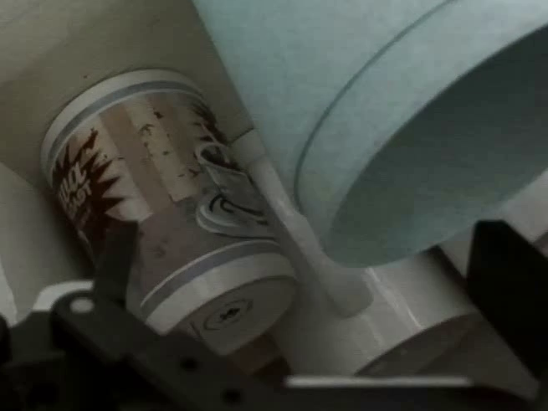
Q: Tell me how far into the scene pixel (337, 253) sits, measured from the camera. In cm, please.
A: 16.4cm
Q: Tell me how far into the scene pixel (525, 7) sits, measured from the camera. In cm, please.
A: 12.4cm
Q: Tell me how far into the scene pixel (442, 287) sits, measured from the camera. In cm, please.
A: 29.5cm
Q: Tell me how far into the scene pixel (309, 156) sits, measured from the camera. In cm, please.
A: 14.3cm
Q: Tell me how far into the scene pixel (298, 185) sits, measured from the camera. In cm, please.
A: 15.2cm
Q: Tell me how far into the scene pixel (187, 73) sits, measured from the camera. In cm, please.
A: 29.5cm
